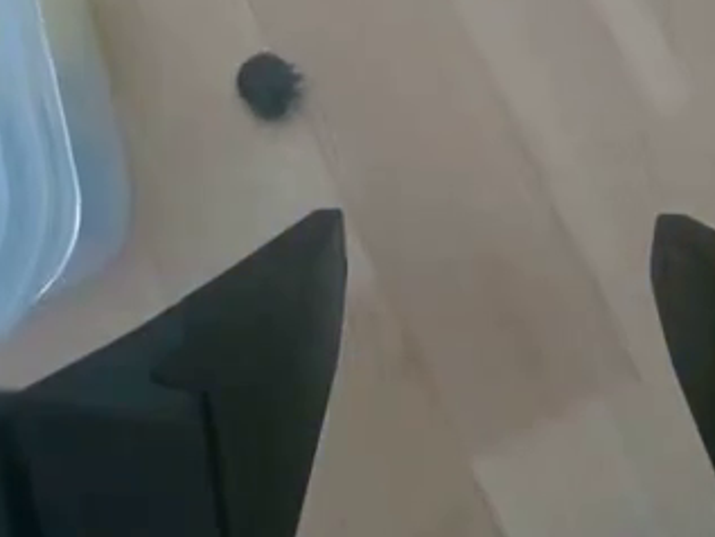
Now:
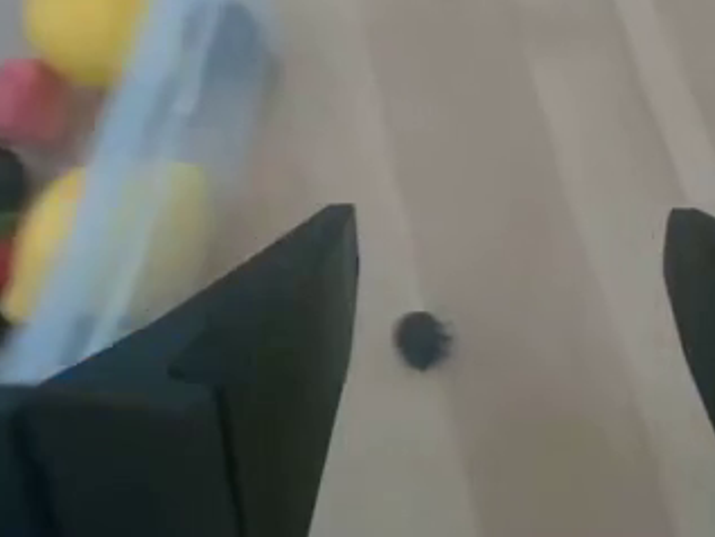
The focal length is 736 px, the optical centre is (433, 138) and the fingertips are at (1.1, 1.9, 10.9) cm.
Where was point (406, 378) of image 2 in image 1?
[253, 130]
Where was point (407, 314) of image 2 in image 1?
[250, 58]
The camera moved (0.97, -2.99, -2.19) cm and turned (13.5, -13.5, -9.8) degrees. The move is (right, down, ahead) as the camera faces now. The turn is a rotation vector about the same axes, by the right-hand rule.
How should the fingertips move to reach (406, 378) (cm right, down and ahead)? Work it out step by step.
Same point in image 1: (253, 130)
Lens distortion: small
Corrected for the turn = (253, 130) rotated by (-13.5, 13.5, 9.8) degrees = (417, 288)
Disparity in y = 288 - 378 = -90 px
Pixels from centre = 288 - 138 = 150 px
Depth = (focal length · move down - pixels from centre · move ahead) / disparity = (736 · (-2.99) - 150 · (-2.19)) / (-90) = (-2200.64 - (-328.5)) / (-90) = -1872.14 / (-90) = 20.8 cm
Right of the camera = (x - centre x) · depth / focal length = (406 - 433) · 20.8 / 736 = -0.8 cm
Down from the camera = (y - centre y) · depth / focal length = (378 - 138) · 20.8 / 736 = 6.8 cm
Offset = (right, down, depth) - fingertips = (-0.8, 6.8, 20.8) - (1.1, 1.9, 10.9) = (-1.9, 4.9, 9.9) cm
Would closing now pinch that exact spot? no
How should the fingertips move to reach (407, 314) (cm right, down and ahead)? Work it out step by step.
Same point in image 1: (250, 58)
Lens distortion: small
Corrected for the turn = (250, 58) rotated by (-13.5, 13.5, 9.8) degrees = (428, 217)
Disparity in y = 217 - 314 = -97 px
Pixels from centre = 217 - 138 = 79 px
Depth = (focal length · move down - pixels from centre · move ahead) / disparity = (736 · (-2.99) - 79 · (-2.19)) / (-97) = (-2200.64 - (-173.01)) / (-97) = -2027.63 / (-97) = 20.9 cm
Right of the camera = (x - centre x) · depth / focal length = (407 - 433) · 20.9 / 736 = -0.7 cm
Down from the camera = (y - centre y) · depth / focal length = (314 - 138) · 20.9 / 736 = 5.0 cm
Offset = (right, down, depth) - fingertips = (-0.7, 5.0, 20.9) - (1.1, 1.9, 10.9) = (-1.8, 3.1, 10.0) cm
Would closing now pinch that exact spot? no
